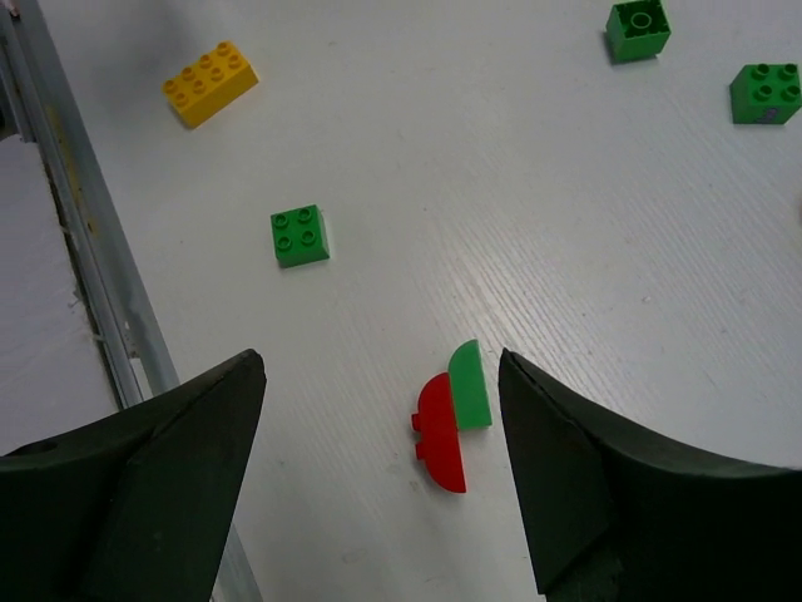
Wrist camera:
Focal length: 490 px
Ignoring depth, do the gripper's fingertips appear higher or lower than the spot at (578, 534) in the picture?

Higher.

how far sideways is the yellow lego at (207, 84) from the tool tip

0.139 metres to the left.

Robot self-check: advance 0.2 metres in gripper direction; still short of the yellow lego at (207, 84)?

Yes.

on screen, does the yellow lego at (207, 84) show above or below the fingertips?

Above.

